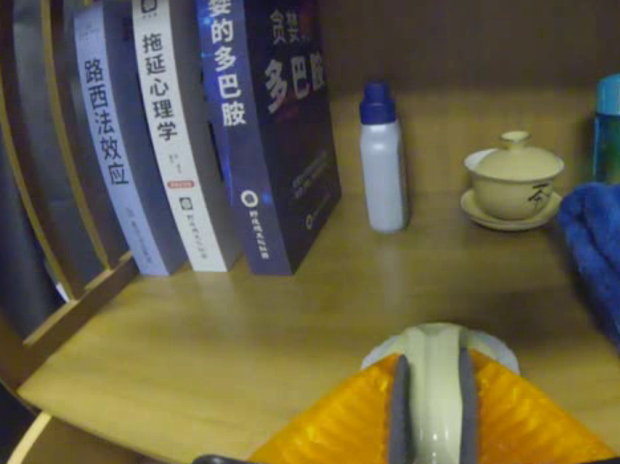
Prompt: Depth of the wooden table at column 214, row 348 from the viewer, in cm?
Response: 25.9 centimeters.

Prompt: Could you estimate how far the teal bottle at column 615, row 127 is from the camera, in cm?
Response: 26.0 centimeters.

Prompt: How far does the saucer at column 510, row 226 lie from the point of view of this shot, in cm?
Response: 30.8 centimeters.

